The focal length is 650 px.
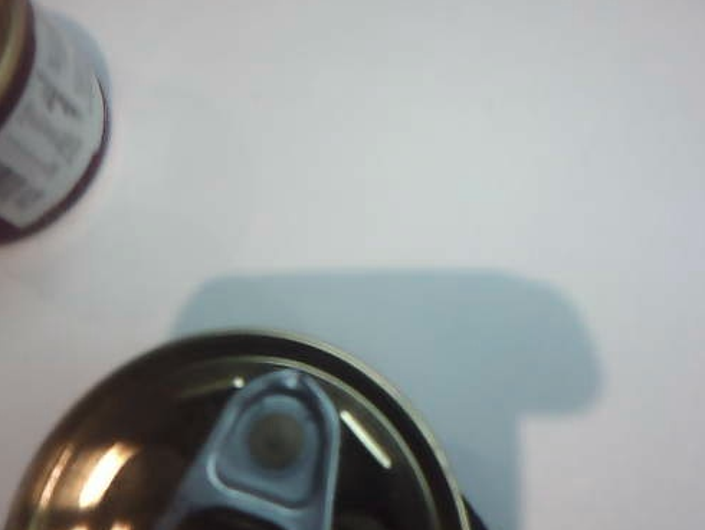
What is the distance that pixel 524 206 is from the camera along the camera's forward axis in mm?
133

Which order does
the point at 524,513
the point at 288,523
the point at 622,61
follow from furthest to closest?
the point at 622,61, the point at 524,513, the point at 288,523

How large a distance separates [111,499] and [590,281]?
0.304 feet

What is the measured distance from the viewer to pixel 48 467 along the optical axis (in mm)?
80

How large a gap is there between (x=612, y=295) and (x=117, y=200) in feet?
0.345

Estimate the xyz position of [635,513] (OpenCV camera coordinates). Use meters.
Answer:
(0.049, 0.043, 0.116)

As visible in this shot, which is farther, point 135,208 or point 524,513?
point 135,208

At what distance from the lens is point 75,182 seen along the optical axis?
140 mm

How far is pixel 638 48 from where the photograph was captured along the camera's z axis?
0.139 meters

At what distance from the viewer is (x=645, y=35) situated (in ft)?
0.458

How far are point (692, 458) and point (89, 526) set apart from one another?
0.325 feet

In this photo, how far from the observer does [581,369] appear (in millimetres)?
124

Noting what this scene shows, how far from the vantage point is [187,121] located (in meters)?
0.148

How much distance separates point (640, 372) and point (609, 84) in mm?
59

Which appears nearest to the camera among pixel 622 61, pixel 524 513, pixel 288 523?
pixel 288 523

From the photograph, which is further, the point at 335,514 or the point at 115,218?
the point at 115,218

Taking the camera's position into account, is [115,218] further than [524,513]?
Yes

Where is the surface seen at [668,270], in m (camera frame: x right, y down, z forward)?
(0.060, 0.001, 0.127)

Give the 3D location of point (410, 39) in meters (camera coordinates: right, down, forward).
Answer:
(0.013, -0.050, 0.146)

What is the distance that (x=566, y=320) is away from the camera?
126 mm

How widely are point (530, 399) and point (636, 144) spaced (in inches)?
2.19

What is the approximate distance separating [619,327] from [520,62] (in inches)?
2.33

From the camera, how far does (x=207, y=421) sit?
0.267 feet
